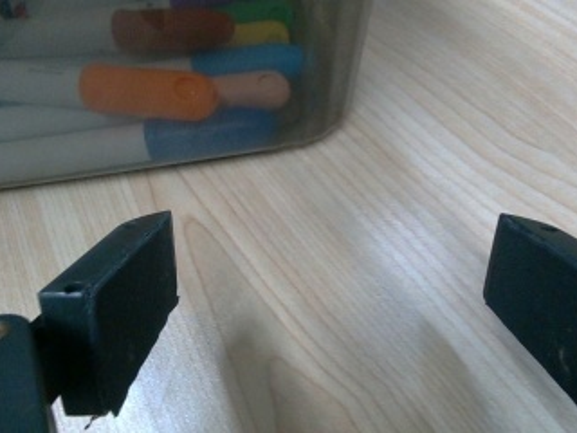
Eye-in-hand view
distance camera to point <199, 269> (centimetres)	13
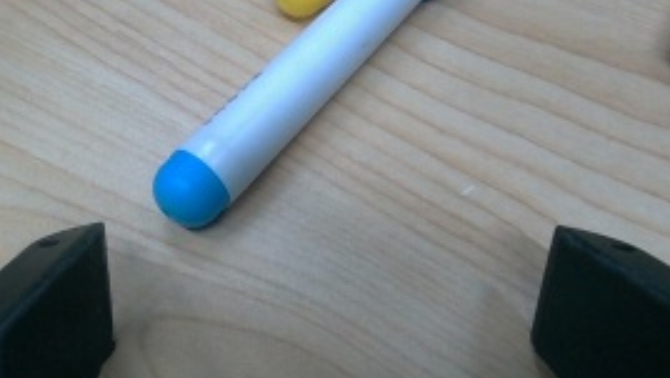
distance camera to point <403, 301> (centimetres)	11
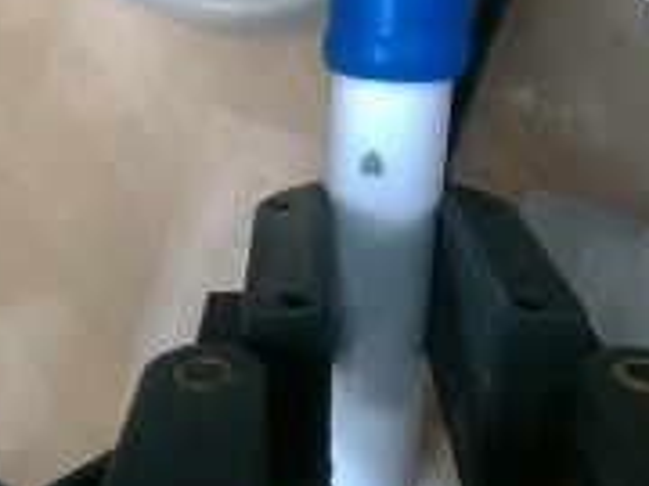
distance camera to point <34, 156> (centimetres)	17
